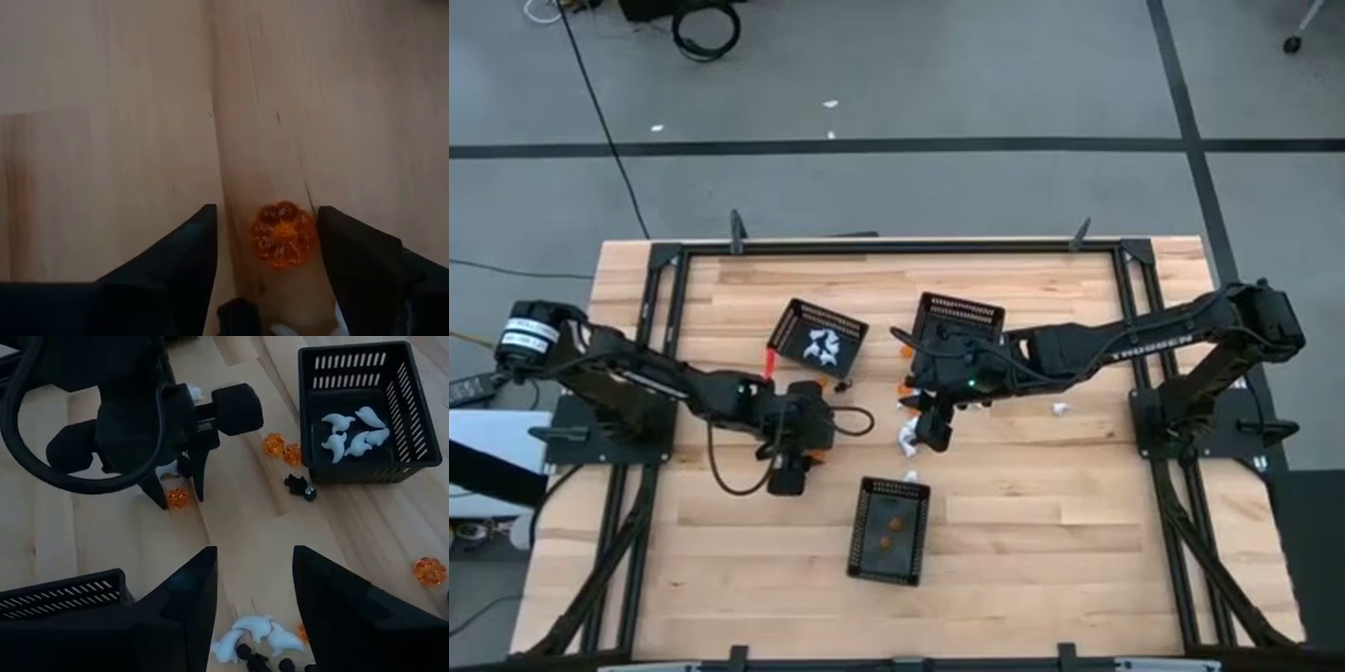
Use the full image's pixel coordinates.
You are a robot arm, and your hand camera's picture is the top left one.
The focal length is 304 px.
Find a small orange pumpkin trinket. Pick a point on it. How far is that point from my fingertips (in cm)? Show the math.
Where the fingertips would meet: pixel (276, 223), depth ≈ 11.0 cm
Small orange pumpkin trinket: pixel (282, 234), depth ≈ 10.1 cm
Forward = object depth - fingertip depth = 10.1 - 11.0 = -0.9 cm
Right of the fingertips ≈ 0.1 cm
Down from the fingertips ≈ 0.2 cm
Straight-line distance = √(forward² + right² + down²) = √((-0.9)² + 0.1² + 0.2²) = 0.9 cm
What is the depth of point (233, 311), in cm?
9.9
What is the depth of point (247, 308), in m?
0.099
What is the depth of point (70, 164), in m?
0.101
